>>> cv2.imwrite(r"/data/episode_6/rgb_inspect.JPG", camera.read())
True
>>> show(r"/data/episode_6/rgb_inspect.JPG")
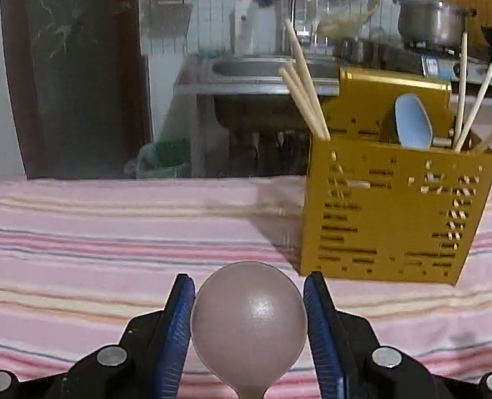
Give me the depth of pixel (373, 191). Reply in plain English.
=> Approximately 0.283 m.
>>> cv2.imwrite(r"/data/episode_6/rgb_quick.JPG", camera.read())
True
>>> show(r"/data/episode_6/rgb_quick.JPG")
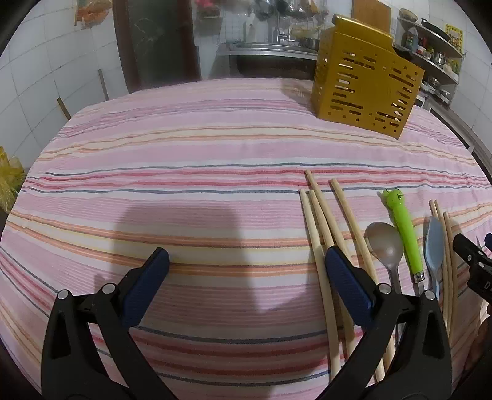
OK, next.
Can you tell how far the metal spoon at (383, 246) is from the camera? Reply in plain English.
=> About 0.112 m from the camera.
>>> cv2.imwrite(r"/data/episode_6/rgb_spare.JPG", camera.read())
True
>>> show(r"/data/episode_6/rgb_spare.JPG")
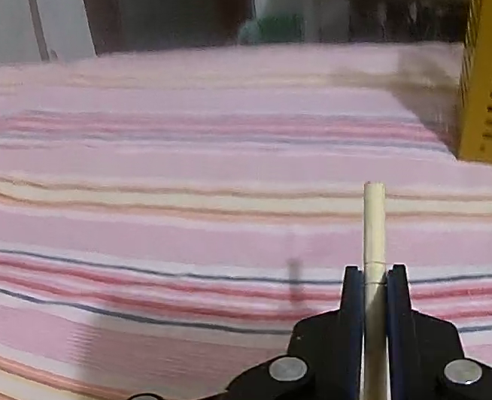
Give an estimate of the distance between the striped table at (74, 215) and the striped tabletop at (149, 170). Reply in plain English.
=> ~0.061 m
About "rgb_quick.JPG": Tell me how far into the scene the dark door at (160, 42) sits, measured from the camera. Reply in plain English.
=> I'd estimate 0.976 m.
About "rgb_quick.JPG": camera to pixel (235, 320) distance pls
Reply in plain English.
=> Approximately 0.090 m.
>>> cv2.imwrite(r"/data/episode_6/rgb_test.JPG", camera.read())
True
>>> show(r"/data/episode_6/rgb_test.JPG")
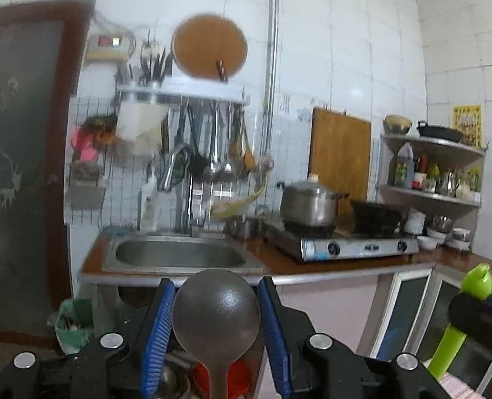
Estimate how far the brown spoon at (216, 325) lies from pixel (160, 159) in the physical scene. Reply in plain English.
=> Roughly 1.216 m.
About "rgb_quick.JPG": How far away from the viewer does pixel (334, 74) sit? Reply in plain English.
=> 0.183 m.
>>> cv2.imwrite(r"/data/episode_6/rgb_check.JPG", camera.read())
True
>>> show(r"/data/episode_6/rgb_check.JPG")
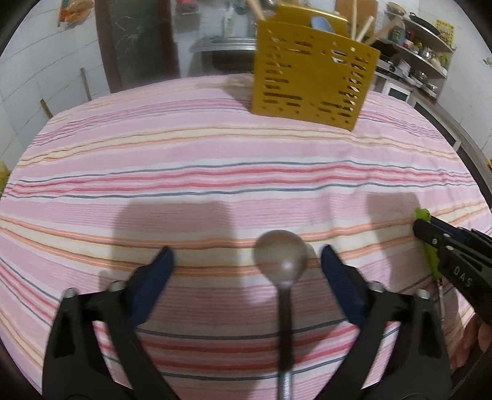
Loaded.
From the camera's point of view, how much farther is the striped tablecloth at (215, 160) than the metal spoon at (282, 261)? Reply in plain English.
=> 0.056 m more distance.
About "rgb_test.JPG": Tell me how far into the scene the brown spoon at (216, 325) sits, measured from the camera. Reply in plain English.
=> Approximately 0.106 m.
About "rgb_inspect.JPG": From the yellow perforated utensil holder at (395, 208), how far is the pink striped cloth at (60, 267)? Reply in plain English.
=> That's roughly 0.293 m.
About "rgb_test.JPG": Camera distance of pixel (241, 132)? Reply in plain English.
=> Looks like 1.349 m.
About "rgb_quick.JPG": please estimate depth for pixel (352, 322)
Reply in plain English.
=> About 0.082 m from the camera.
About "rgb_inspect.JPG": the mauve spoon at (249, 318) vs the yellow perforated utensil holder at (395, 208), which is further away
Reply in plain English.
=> The yellow perforated utensil holder, I'd say.
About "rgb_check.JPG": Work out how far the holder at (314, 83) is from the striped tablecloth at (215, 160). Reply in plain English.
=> approx 0.152 m
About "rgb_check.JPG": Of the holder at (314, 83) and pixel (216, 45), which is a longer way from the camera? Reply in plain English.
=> Pixel (216, 45), it's more distant.
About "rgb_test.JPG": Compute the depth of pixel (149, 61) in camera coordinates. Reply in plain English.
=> 1.182 m, roughly.
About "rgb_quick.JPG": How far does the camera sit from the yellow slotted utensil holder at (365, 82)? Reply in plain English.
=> Somewhere near 0.178 m.
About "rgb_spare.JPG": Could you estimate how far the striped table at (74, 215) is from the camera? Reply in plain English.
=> Maybe 0.290 m.
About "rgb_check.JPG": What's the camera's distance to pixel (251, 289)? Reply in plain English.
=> Depth: 0.107 m.
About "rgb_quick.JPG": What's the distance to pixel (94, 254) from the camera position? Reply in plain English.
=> The camera is 0.108 m from pixel (94, 254).
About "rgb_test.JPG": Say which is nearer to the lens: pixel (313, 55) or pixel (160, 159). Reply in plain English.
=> That's pixel (160, 159).
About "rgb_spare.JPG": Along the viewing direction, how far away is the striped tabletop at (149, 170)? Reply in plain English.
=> Roughly 0.313 m.
